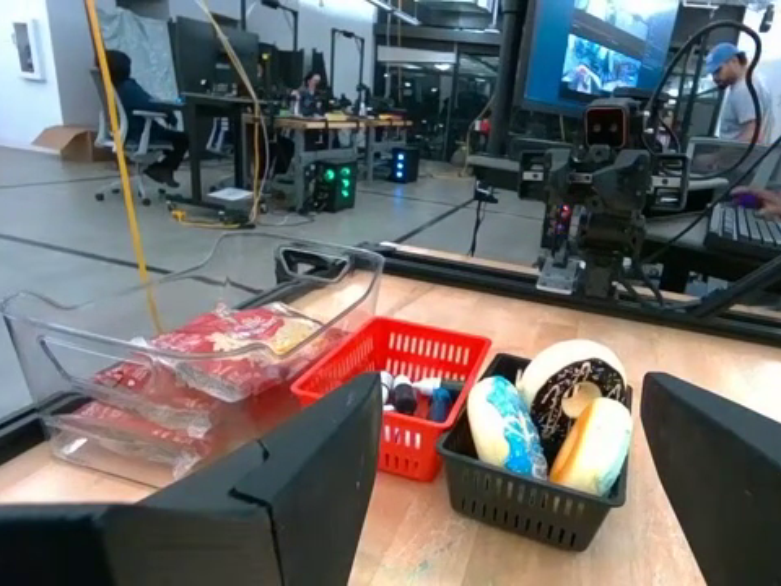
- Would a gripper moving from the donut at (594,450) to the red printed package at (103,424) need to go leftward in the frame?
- Yes
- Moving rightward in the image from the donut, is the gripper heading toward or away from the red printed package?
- Away from
